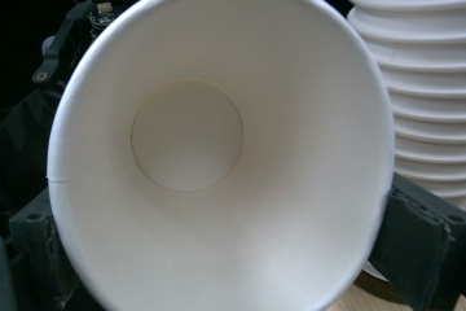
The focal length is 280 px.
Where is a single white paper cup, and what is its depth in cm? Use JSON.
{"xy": [185, 136], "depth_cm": 12.0}
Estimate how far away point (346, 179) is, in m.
0.08
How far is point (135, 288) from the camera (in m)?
0.07
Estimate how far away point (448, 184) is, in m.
0.14
